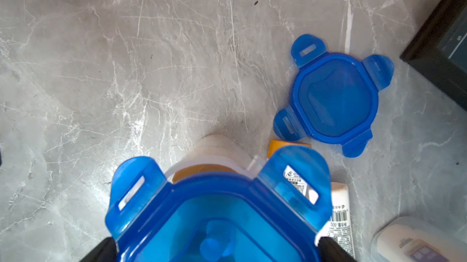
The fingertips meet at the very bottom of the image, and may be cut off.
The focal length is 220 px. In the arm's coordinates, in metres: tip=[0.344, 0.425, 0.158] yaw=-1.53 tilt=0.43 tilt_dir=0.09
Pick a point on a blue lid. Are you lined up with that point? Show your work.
Blue lid: pixel (330, 112)
Going straight down, the gripper lands at: (218, 248)
Error right in the image ≈ 0.109 m
Error up in the image ≈ 0.059 m
Image right, in the arm's axes = (cos(yaw), sin(yaw)) = (cos(-1.53), sin(-1.53)) = (0.041, -0.999)
Image up, in the arm's axes = (-sin(yaw), cos(yaw)) = (0.999, 0.041)
Move = error right × image right + error up × image up = 0.109 × (0.041, -0.999) + 0.059 × (0.999, 0.041) = (0.063, -0.106) m
New position = tip + move = (0.344, 0.425) + (0.063, -0.106) = (0.407, 0.319) m
Length of the move = √(0.063² + (-0.106)²) = 0.123 m
Lined up (within 0.02 m)? 0.123 ≥ 0.02, so no
